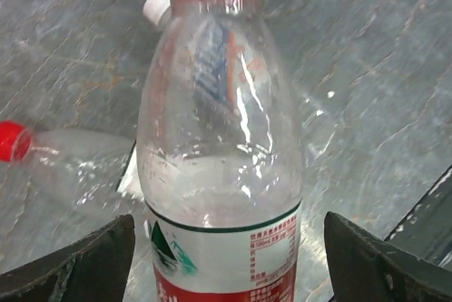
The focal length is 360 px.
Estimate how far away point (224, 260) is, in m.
0.117
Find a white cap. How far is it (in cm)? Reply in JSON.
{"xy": [158, 3], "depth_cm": 29.1}
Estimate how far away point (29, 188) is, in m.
0.304
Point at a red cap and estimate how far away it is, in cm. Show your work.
Pixel: (11, 139)
Opposite edges: (1, 159), (18, 124)
Size in pixels = sqrt((18 - 1)^2 + (159 - 124)^2) = 39 px
Real size ≈ 3.0 cm
Depth = focal length * real size / size in pixels = 360 * 3.0 / 39 = 27.7 cm
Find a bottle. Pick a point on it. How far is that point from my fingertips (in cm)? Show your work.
Where the fingertips would meet: pixel (228, 224), depth ≈ 14.9 cm
Bottle: pixel (87, 167), depth ≈ 27.3 cm
Ahead = object depth - fingertip depth = 27.3 - 14.9 = 12.4 cm
Right of the fingertips ≈ -11.0 cm
Down from the fingertips ≈ -2.7 cm
Distance = sqrt(ahead^2 + right^2 + down^2) = sqrt(12.4^2 + (-11.0)^2 + (-2.7)^2) = 16.8 cm
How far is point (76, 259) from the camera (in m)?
0.096
